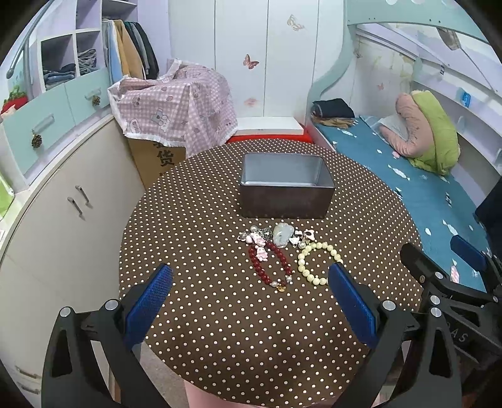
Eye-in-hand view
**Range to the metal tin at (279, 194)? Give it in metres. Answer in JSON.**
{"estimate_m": 0.284}

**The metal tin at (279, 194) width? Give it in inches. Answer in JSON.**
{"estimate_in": 5.6}

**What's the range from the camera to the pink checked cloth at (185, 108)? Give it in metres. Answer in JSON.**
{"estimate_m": 0.781}

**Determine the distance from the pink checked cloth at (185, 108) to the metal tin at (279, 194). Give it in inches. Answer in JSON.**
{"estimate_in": 29.9}

